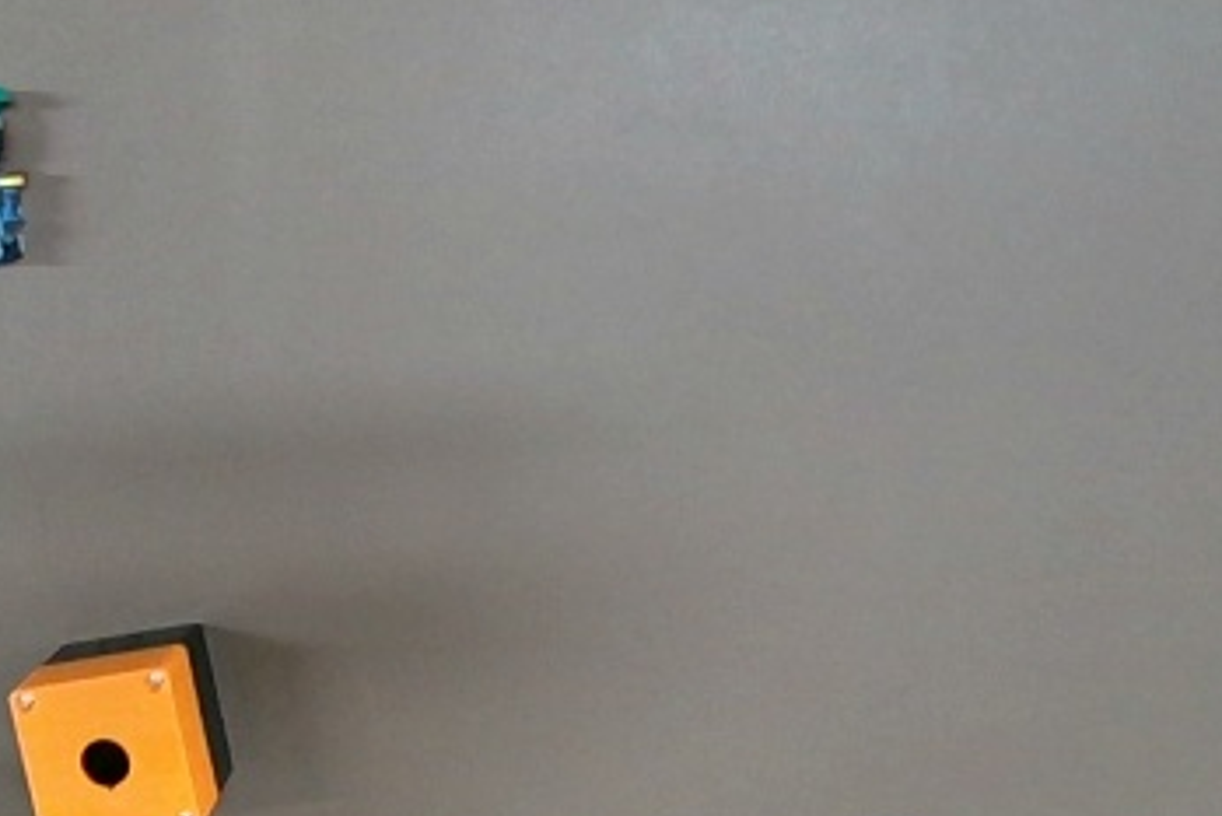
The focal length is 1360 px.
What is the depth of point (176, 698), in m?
0.589
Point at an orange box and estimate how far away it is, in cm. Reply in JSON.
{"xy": [120, 726], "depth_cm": 58.7}
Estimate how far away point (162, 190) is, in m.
0.621
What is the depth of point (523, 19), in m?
0.611
